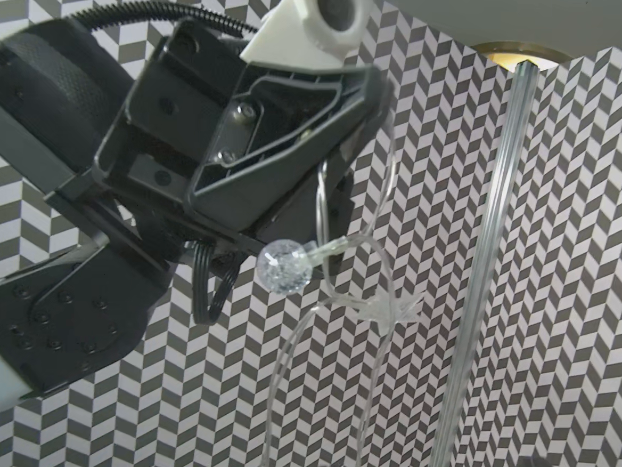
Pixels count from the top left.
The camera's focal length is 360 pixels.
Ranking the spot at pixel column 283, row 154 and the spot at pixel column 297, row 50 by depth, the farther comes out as the spot at pixel column 297, row 50.
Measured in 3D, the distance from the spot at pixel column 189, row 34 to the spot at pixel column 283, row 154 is 7.2 cm.
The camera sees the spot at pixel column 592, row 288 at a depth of 41.7 cm.
